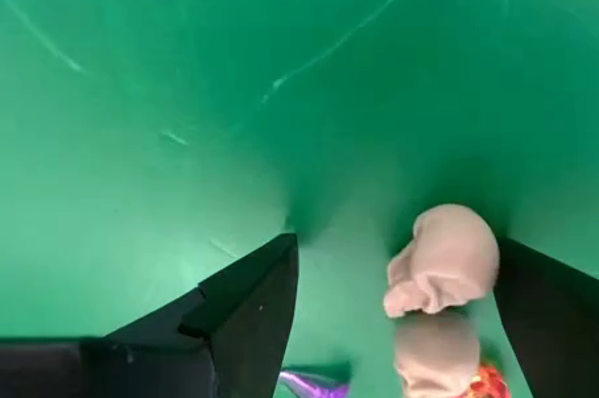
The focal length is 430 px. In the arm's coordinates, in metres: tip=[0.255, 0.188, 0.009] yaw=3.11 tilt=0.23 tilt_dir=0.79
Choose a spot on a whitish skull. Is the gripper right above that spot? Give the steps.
Whitish skull: pixel (446, 258)
Where the gripper would land: (398, 253)
Error right in the image ≈ 0.011 m
Error up in the image ≈ 0.012 m
Image right, in the arm's axes = (cos(yaw), sin(yaw)) = (cos(3.11), sin(3.11)) = (-1.000, 0.032)
Image up, in the arm's axes = (-sin(yaw), cos(yaw)) = (-0.032, -1.000)
Move = error right × image right + error up × image up = 0.011 × (-1.000, 0.032) + 0.012 × (-0.032, -1.000) = (-0.011, -0.012) m
Goal = tip + move = (0.255, 0.188) + (-0.011, -0.012) = (0.244, 0.176) m
Distance to move = √((-0.011)² + (-0.012)²) = 0.016 m
Lined up (within 0.02 m)? 0.016 < 0.02, so yes
